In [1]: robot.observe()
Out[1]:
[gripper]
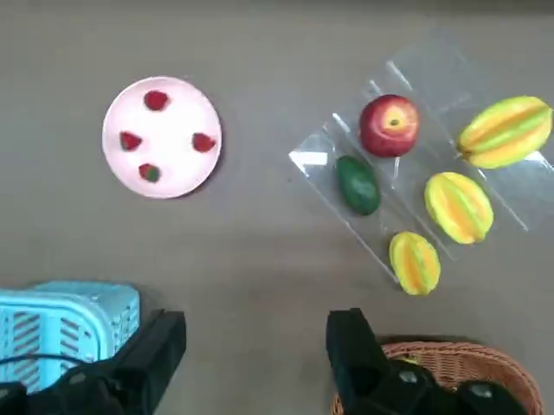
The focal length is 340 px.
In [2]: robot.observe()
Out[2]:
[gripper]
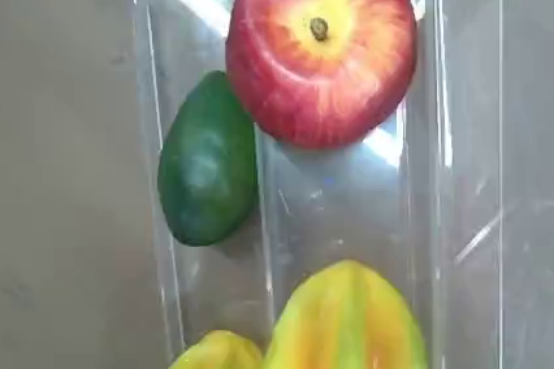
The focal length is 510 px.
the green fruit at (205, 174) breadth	5.1 cm
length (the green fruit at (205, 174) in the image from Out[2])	9.3 cm
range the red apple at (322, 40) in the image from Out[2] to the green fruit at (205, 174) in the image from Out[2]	11.1 cm
